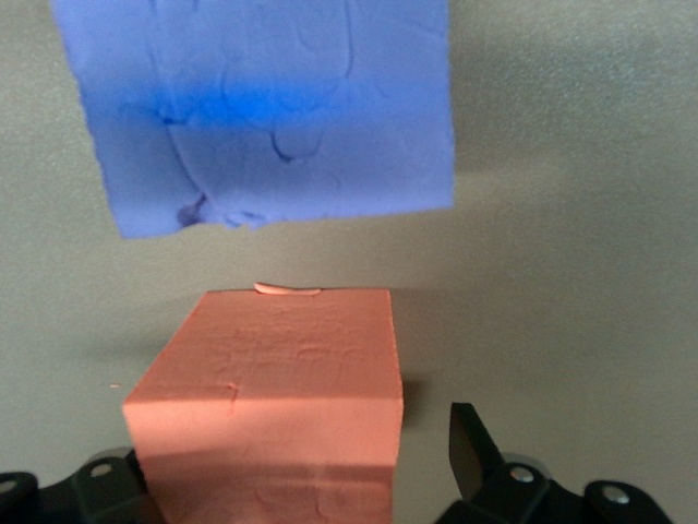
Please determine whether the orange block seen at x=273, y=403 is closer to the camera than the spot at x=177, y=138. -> No.
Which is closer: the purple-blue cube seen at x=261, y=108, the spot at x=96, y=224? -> The purple-blue cube seen at x=261, y=108.
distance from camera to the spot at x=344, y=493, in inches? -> 4.2 in.
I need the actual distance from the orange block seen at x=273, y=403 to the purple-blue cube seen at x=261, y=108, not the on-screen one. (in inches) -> 2.4 in.
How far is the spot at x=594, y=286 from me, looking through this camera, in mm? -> 146 mm.
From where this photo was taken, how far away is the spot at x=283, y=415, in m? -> 0.096 m.
